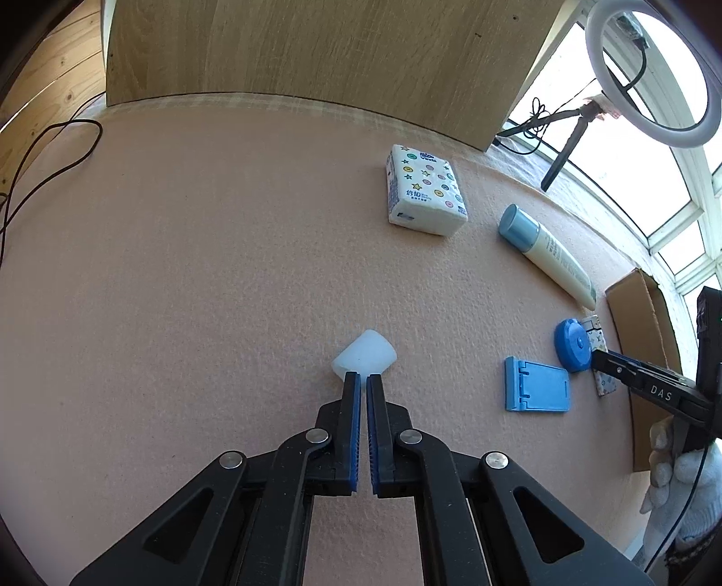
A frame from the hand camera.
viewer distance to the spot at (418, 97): 0.26 metres
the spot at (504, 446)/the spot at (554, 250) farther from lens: the spot at (554, 250)
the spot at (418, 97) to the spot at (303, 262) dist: 0.26 metres
